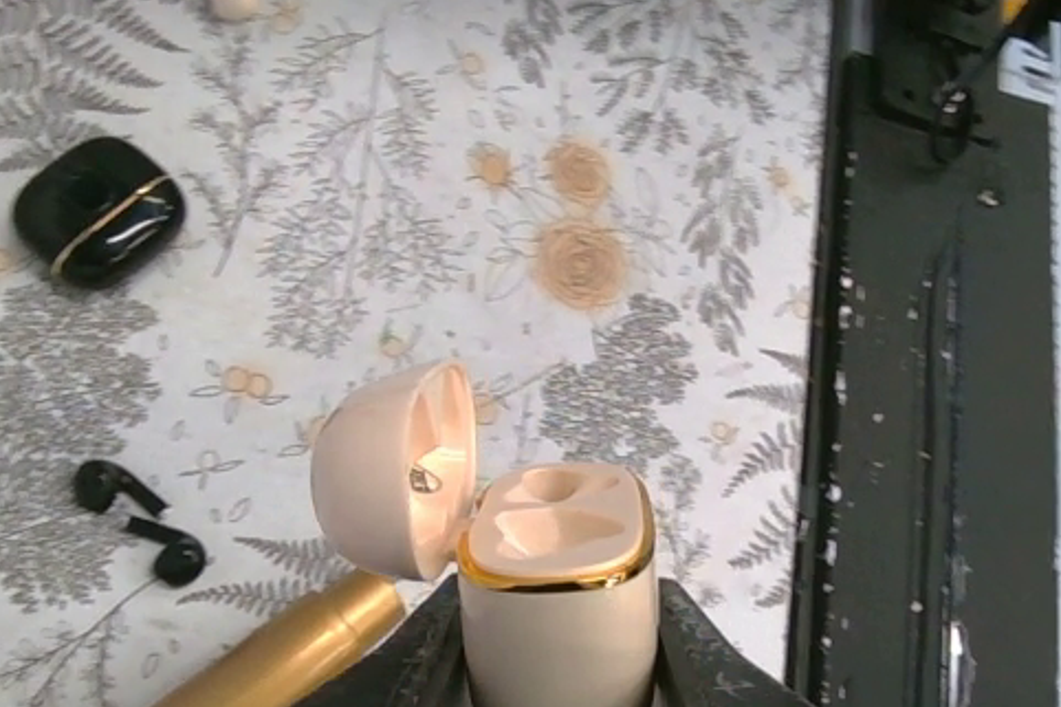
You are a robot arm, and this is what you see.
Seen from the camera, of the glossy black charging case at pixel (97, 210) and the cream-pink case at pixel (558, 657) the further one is the glossy black charging case.
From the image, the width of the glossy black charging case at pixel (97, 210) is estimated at 50mm.
